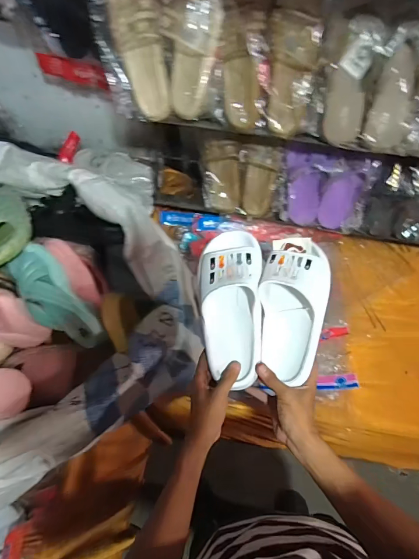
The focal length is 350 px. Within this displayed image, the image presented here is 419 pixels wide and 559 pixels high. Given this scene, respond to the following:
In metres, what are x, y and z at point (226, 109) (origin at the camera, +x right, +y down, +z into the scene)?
(0.038, -0.328, 0.721)

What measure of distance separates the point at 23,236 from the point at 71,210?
9.2cm

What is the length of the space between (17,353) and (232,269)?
476 mm

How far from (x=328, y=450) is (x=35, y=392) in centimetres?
50.7

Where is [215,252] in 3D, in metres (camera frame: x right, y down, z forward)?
(0.010, -0.037, 0.532)

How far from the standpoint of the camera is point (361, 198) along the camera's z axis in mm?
828

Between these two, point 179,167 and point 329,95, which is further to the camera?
point 179,167

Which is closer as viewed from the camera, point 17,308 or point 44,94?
point 17,308

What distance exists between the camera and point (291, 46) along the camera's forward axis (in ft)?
2.112

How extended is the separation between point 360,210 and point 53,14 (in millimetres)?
784

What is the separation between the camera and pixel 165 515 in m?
0.410

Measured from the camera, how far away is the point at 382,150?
670 mm

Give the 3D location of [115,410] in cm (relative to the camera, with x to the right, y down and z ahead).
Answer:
(-16.1, 22.9, 58.9)

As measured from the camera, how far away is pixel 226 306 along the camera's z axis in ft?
1.723

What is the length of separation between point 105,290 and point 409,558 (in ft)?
2.127

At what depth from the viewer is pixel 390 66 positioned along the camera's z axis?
1.998 feet

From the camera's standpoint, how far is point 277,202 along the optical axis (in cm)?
86.8

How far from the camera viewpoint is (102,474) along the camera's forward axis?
1.128 metres

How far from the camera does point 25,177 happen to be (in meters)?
0.717

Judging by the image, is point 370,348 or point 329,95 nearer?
point 329,95

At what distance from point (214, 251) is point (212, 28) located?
0.399 m

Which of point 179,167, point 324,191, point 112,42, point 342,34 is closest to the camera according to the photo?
point 342,34

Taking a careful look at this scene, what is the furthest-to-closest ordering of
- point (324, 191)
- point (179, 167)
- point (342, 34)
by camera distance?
point (179, 167) → point (324, 191) → point (342, 34)
